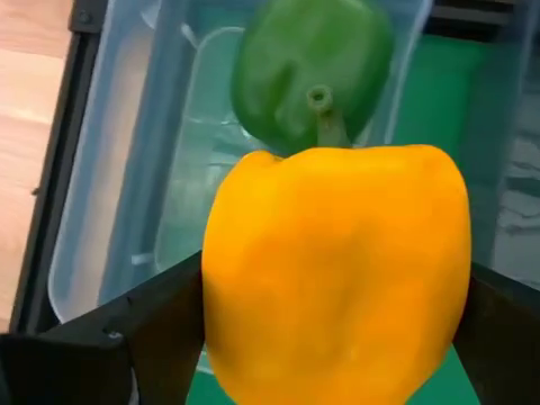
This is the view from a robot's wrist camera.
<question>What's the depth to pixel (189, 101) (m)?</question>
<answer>0.254 metres.</answer>
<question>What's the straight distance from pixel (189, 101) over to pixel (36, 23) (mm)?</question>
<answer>136 millimetres.</answer>
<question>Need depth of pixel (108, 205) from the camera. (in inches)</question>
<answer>10.1 inches.</answer>
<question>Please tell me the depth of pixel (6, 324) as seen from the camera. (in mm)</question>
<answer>259 millimetres.</answer>
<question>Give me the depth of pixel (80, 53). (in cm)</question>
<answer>25.3 centimetres.</answer>
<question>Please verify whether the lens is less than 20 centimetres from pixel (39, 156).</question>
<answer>No.</answer>
